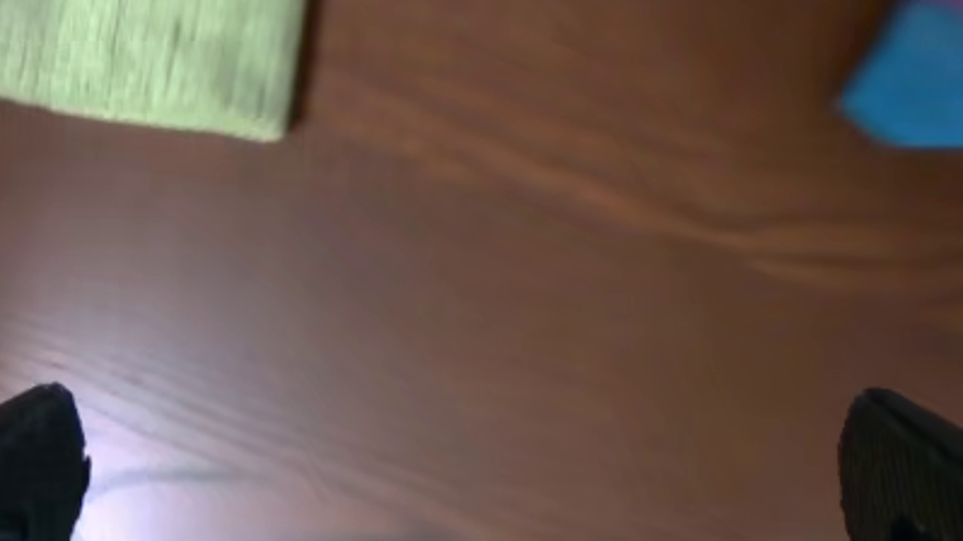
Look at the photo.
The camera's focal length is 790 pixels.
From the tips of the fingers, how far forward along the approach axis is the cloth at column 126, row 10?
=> about 343 millimeters
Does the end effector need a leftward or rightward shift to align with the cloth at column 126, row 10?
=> left
